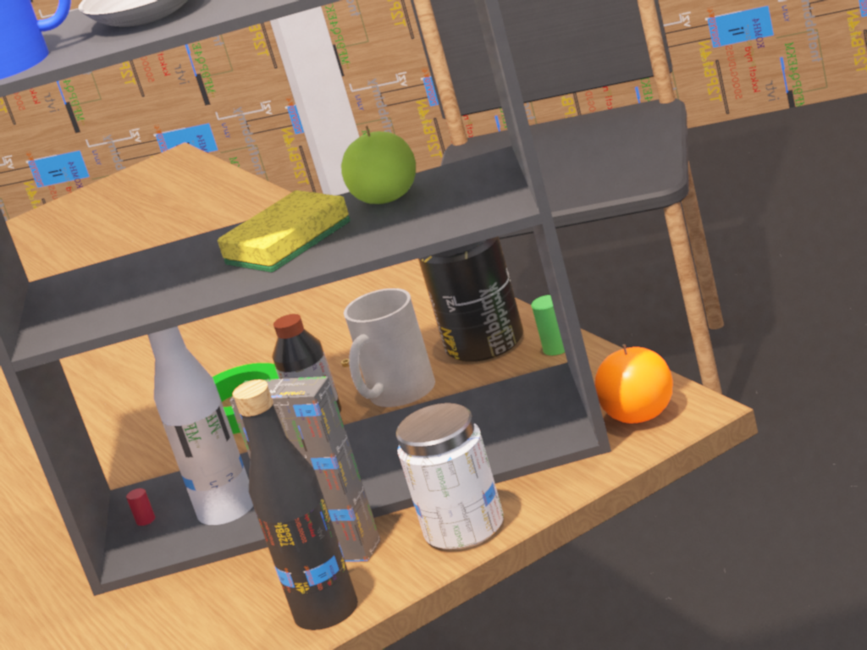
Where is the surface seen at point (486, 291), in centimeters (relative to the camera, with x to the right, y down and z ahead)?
(5.6, -3.5, 202.7)

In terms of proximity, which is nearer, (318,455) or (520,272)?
(318,455)

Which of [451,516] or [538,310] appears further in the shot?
[538,310]

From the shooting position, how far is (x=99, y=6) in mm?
1712

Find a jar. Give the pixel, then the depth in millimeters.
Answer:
(449,476), 1706 millimeters

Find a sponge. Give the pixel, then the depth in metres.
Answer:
(284, 230), 1.766 metres

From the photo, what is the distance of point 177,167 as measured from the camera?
2879mm

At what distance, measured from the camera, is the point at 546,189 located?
3.176 meters

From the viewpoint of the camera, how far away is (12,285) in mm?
1816

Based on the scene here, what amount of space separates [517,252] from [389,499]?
230.8 cm

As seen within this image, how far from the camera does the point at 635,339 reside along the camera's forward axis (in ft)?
11.885

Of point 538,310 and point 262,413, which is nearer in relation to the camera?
point 262,413

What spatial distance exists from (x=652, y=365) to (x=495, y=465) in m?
0.178

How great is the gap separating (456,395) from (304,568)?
38.1cm

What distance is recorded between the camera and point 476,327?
2.040 meters

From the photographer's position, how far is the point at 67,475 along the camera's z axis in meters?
1.824

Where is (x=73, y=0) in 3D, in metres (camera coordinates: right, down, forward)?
(-0.846, -0.762, 4.500)

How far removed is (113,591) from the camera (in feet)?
6.029

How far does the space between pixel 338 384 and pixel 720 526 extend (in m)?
1.084
